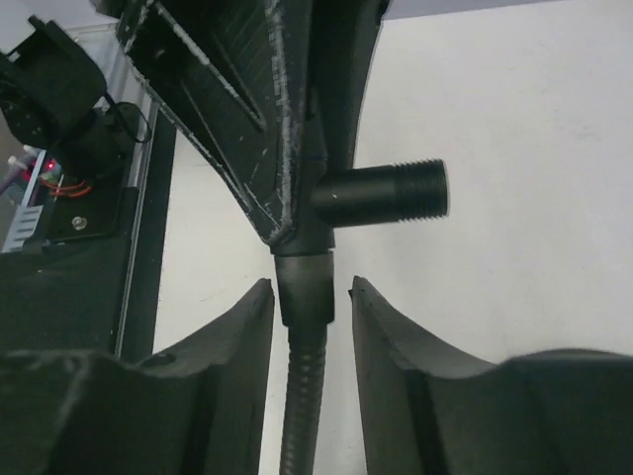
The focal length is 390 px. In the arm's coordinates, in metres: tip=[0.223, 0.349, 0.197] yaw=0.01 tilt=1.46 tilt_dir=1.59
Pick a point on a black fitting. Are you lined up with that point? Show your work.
Black fitting: pixel (377, 195)
Where the gripper would land, going straight down: (314, 288)
Gap right in the image ≈ 0.023 m
Gap up in the image ≈ 0.014 m
Image right, in the arm's axes = (cos(yaw), sin(yaw)) = (cos(0.01), sin(0.01)) = (1.000, 0.010)
Image up, in the arm's axes = (-sin(yaw), cos(yaw)) = (-0.010, 1.000)
Move = gap right * image right + gap up * image up = 0.023 * (1.000, 0.010) + 0.014 * (-0.010, 1.000) = (0.023, 0.014) m
Target = tip + move = (0.223, 0.349) + (0.023, 0.014) = (0.246, 0.363) m
Distance to move = sqrt(0.023^2 + 0.014^2) = 0.027 m
Lined up (within 0.02 m)? 0.027 >= 0.02, so no
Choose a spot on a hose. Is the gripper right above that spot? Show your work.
Hose: pixel (307, 366)
Where the gripper would land, going straight down: (314, 288)
Gap right in the image ≈ -0.002 m
Gap up in the image ≈ -0.030 m
Image right, in the arm's axes = (cos(yaw), sin(yaw)) = (cos(0.01), sin(0.01)) = (1.000, 0.010)
Image up, in the arm's axes = (-sin(yaw), cos(yaw)) = (-0.010, 1.000)
Move = gap right * image right + gap up * image up = -0.002 * (1.000, 0.010) + (-0.030) * (-0.010, 1.000) = (-0.002, -0.030) m
Target = tip + move = (0.223, 0.349) + (-0.002, -0.030) = (0.221, 0.319) m
Distance to move = sqrt((-0.002)^2 + (-0.030)^2) = 0.030 m
Lined up (within 0.02 m)? 0.030 >= 0.02, so no
